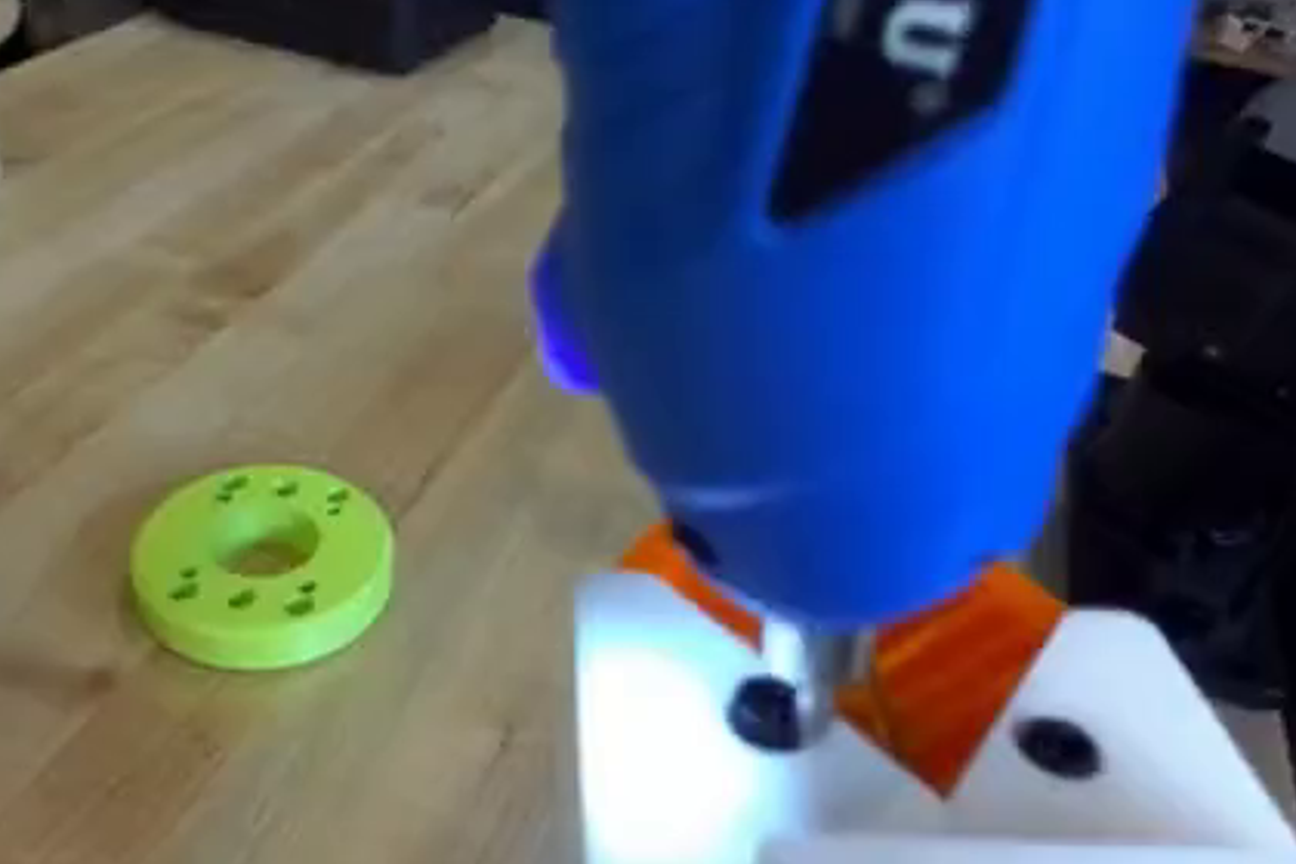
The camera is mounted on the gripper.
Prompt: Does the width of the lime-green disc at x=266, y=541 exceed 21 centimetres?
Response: no

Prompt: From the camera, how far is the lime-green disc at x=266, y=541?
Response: It's 407 millimetres away.

